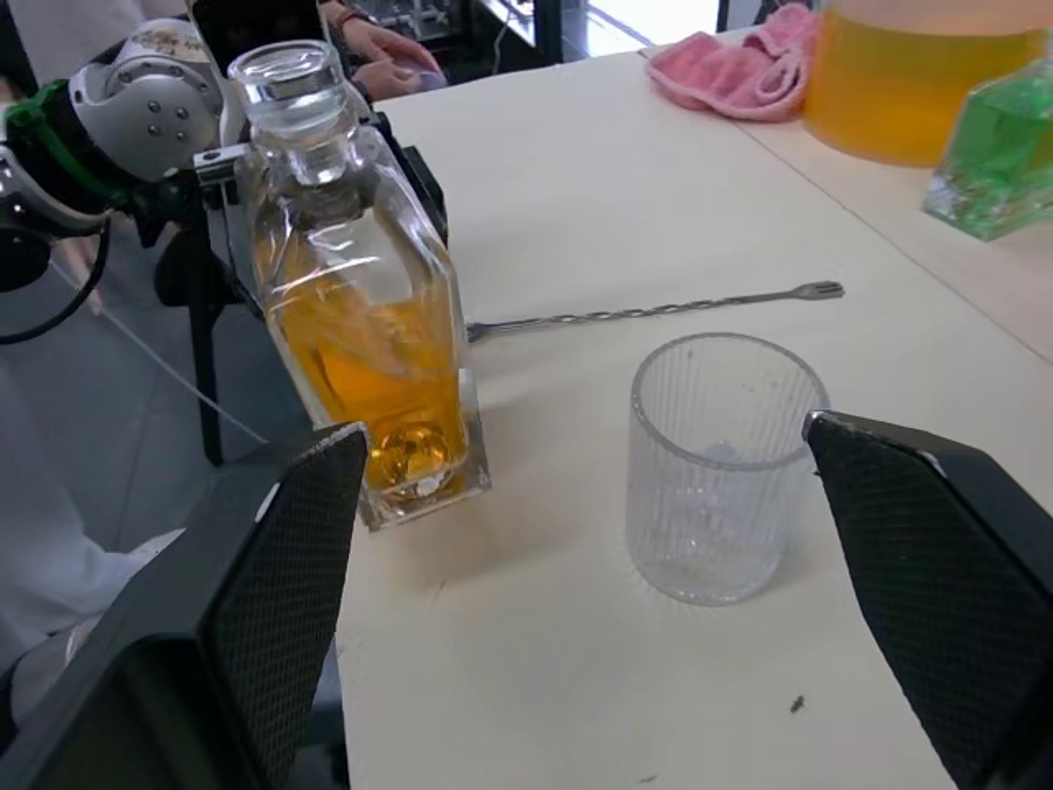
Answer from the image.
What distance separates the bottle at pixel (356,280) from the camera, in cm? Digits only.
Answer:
18.6
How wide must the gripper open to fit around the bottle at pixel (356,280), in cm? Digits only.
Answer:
5.6
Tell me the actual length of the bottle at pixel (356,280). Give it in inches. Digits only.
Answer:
6.3
